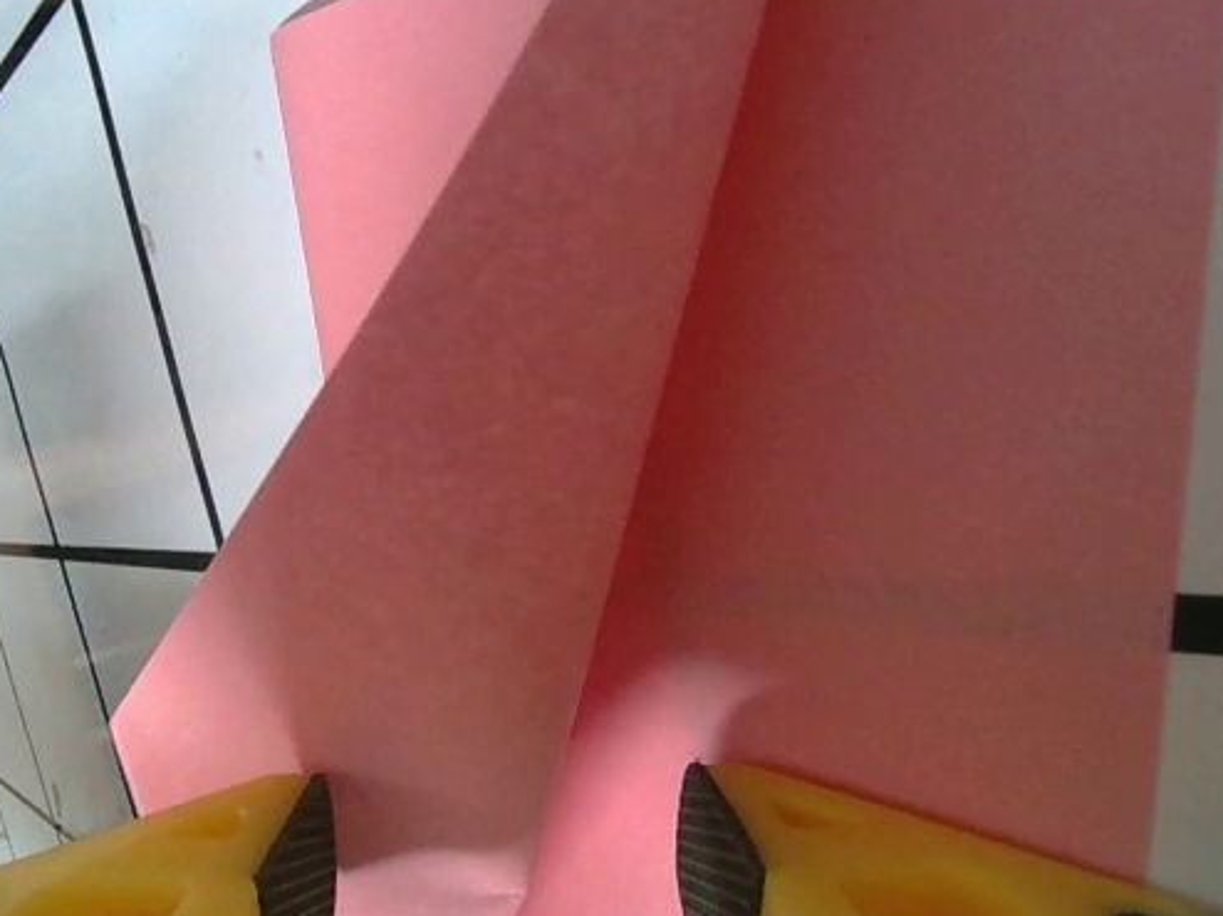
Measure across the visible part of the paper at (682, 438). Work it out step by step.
Actual size ~ 6.3 cm
Edges: (316, 404), (1179, 485)
Size in the image = sqrt((1179 - 316)**2 + (485 - 404)**2) = 867 px
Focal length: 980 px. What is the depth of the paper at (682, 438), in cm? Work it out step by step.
Distance = focal length * actual size / size in the image = 980 * 6.3 / 867 = 7.1 cm
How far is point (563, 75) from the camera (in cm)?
7.2
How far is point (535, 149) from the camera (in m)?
0.07
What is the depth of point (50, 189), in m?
0.19
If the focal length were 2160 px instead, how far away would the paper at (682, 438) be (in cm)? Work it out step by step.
Distance = focal length * actual size / size in the image = 2160 * 6.3 / 867 = 15.7 cm
